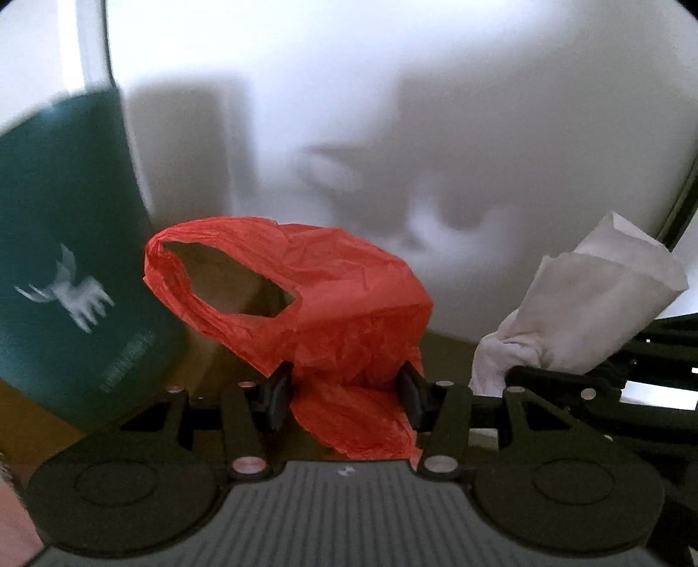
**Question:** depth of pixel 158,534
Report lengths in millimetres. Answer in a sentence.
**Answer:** Measured from the camera, pixel 158,534 is 36 millimetres away.

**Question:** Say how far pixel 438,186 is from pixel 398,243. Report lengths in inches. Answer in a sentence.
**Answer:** In the real scene, pixel 438,186 and pixel 398,243 are separated by 3.8 inches, point to point.

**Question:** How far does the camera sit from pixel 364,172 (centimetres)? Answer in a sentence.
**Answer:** The depth of pixel 364,172 is 35.8 centimetres.

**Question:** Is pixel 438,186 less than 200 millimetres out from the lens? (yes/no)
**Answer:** No

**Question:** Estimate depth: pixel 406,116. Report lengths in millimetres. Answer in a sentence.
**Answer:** From the viewpoint of this photo, pixel 406,116 is 300 millimetres away.

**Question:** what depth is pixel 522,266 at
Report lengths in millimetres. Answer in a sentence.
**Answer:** From the viewpoint of this photo, pixel 522,266 is 381 millimetres away.

